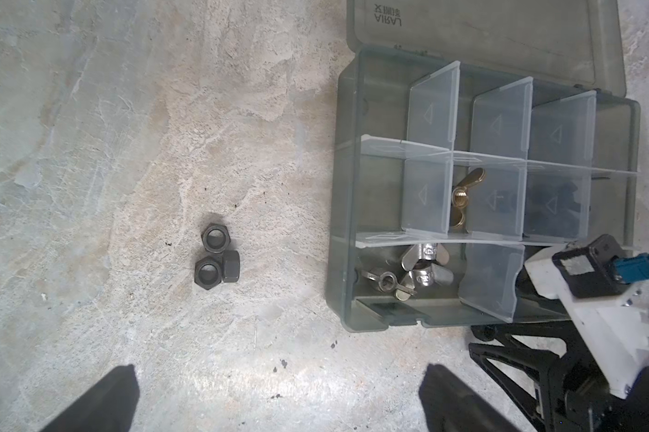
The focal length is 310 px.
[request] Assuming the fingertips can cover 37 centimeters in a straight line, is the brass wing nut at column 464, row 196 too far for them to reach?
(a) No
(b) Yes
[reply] a
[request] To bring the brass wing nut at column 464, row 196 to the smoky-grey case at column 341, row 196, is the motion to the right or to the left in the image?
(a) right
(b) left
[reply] b
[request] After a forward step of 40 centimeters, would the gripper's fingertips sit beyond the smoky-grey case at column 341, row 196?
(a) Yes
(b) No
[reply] a
